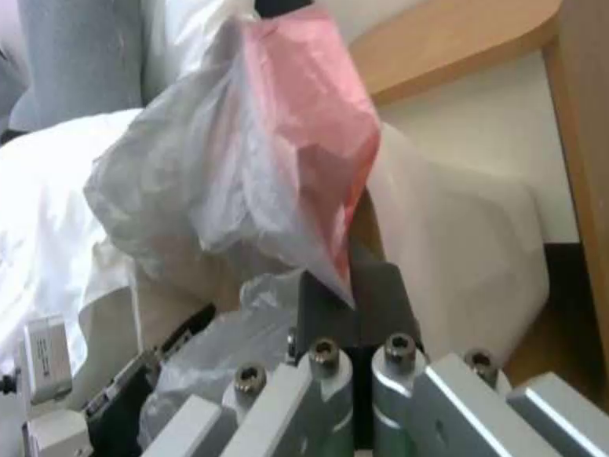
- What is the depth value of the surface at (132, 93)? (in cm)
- 62.6 cm
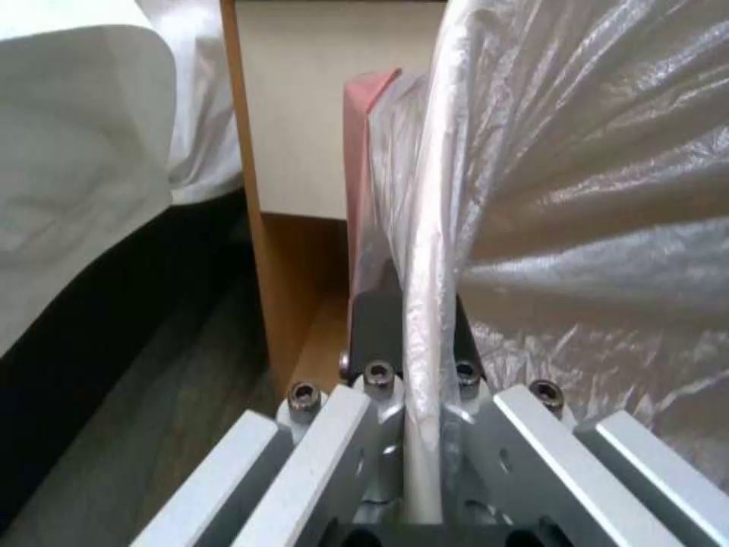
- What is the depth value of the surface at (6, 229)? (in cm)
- 19.7 cm
